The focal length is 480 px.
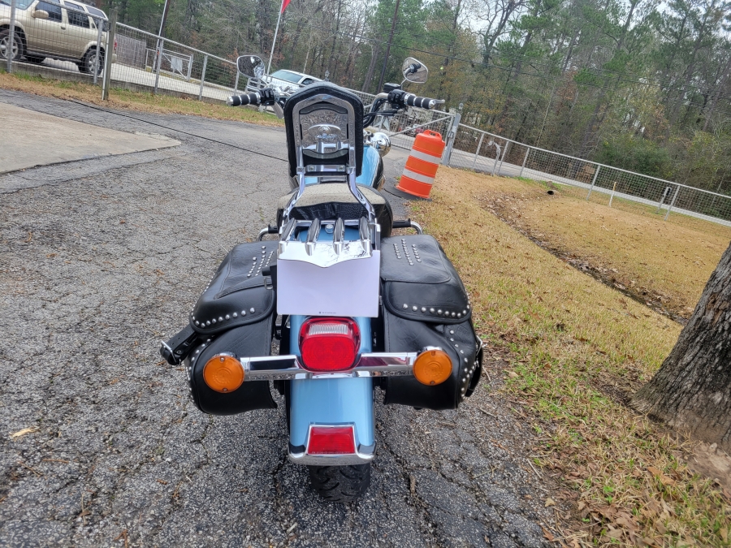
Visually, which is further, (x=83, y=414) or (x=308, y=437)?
(x=83, y=414)

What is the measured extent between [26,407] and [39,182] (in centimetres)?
348

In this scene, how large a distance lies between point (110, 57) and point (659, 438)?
11.3m

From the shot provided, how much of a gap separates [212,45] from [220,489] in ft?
134

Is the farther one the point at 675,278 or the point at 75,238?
the point at 675,278

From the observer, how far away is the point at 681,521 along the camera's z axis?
1.98 meters

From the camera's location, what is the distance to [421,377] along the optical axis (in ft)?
4.86

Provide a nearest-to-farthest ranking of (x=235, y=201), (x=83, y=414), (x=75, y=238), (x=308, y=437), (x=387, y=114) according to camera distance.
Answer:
(x=308, y=437) < (x=83, y=414) < (x=387, y=114) < (x=75, y=238) < (x=235, y=201)

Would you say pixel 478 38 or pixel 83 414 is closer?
pixel 83 414

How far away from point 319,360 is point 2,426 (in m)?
1.44

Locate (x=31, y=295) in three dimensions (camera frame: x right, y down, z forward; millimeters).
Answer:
(-2022, 128, 2879)

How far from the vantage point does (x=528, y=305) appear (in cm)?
420

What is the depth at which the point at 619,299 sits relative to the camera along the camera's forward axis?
5434 mm

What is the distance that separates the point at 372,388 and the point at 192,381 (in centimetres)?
61

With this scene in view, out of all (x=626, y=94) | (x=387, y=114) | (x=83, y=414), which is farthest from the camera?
(x=626, y=94)

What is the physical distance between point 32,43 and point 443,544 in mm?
13055

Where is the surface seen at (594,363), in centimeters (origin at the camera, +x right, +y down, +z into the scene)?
(163, 63, 337)

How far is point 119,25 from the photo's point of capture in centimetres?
1056

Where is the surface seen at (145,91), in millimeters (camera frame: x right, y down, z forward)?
(-6026, -5013, 13055)

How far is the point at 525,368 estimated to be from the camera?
3.18 metres

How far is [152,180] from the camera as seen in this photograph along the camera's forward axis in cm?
568

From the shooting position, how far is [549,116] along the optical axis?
38750mm

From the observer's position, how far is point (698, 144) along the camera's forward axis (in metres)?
28.3
